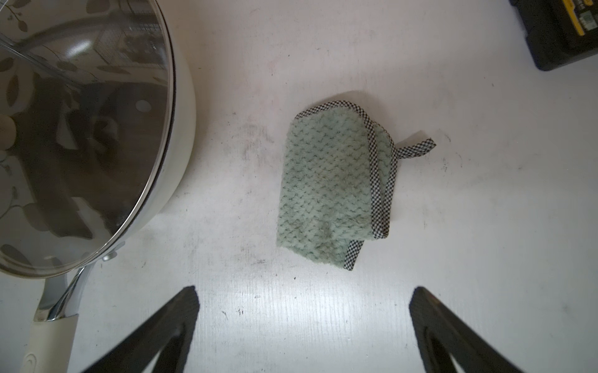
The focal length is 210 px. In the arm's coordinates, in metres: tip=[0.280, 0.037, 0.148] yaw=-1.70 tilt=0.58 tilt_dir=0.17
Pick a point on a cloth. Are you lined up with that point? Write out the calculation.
Cloth: pixel (326, 187)
Spot straight below the gripper: (325, 249)
Gap right in the picture ≈ 0.002 m
Gap up in the picture ≈ 0.058 m
Picture right, in the arm's axes = (cos(yaw), sin(yaw)) = (cos(-1.70), sin(-1.70)) = (-0.129, -0.992)
Picture up, in the arm's axes = (-sin(yaw), cos(yaw)) = (0.992, -0.129)
Move = gap right × picture right + gap up × picture up = 0.002 × (-0.129, -0.992) + 0.058 × (0.992, -0.129) = (0.057, -0.009) m
Goal = tip + move = (0.280, 0.037) + (0.057, -0.009) = (0.337, 0.028) m
Distance to move = √(0.057² + (-0.009)²) = 0.058 m
Lined up (within 0.02 m)? 0.058 ≥ 0.02, so no
